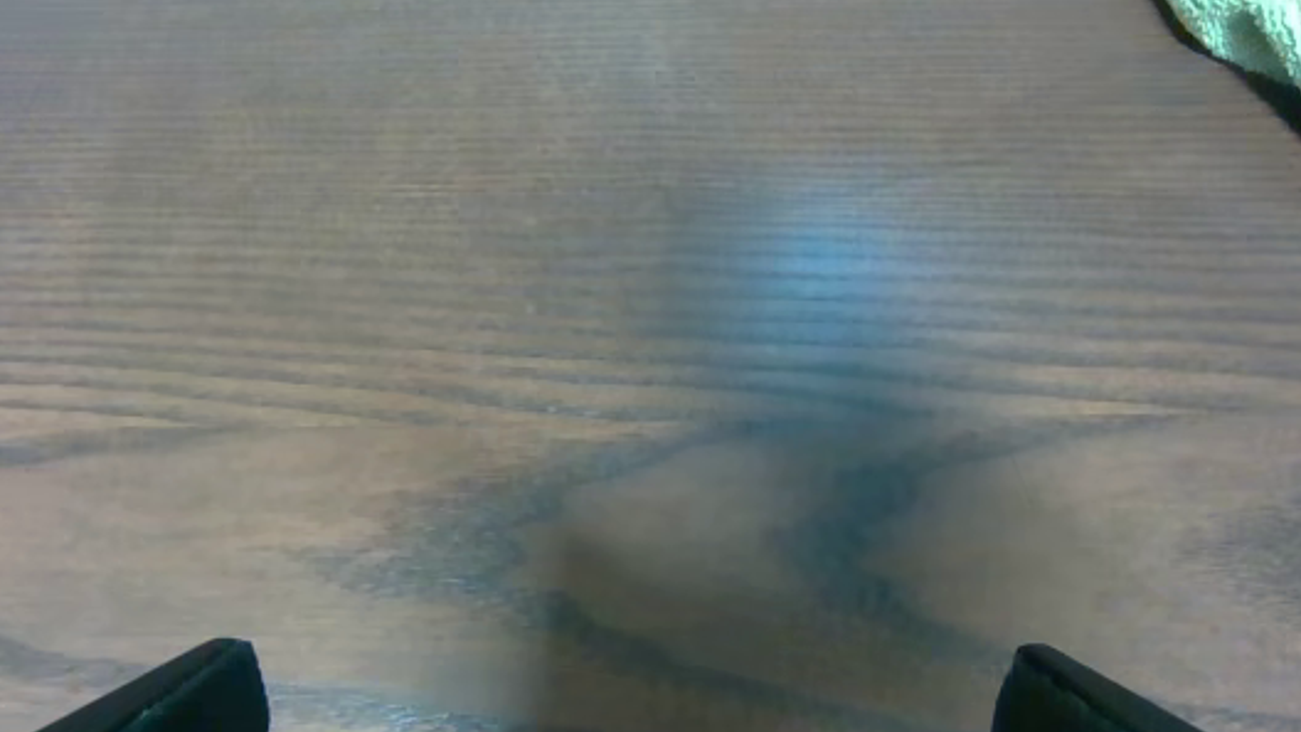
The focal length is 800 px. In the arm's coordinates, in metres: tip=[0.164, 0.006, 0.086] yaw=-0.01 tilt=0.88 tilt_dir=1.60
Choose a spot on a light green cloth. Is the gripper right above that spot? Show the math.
Light green cloth: pixel (1297, 16)
Going straight down, the gripper lands at: (637, 723)
Offset right in the image ~ 0.191 m
Offset up in the image ~ 0.189 m
Image right, in the arm's axes = (cos(yaw), sin(yaw)) = (cos(-0.01), sin(-0.01)) = (1.000, -0.010)
Image up, in the arm's axes = (-sin(yaw), cos(yaw)) = (0.010, 1.000)
Move = offset right * image right + offset up * image up = 0.191 * (1.000, -0.010) + 0.189 * (0.010, 1.000) = (0.193, 0.187) m
New position = tip + move = (0.164, 0.006) + (0.193, 0.187) = (0.357, 0.193) m
Length of the move = sqrt(0.193**2 + 0.187**2) = 0.269 m
Lined up (within 0.02 m)? 0.269 >= 0.02, so no
